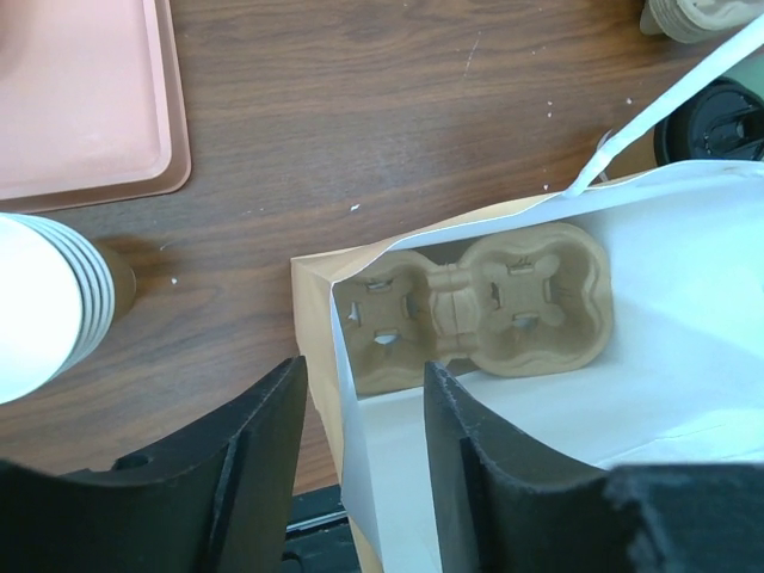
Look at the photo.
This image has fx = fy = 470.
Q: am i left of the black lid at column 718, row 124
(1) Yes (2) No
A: 1
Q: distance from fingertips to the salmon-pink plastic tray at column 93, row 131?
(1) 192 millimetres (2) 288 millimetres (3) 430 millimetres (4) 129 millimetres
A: 2
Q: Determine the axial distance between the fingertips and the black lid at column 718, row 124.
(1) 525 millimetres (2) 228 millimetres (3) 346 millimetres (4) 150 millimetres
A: 2
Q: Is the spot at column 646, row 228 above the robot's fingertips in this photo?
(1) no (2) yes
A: 2
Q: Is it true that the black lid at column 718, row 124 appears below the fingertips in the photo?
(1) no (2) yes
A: 1
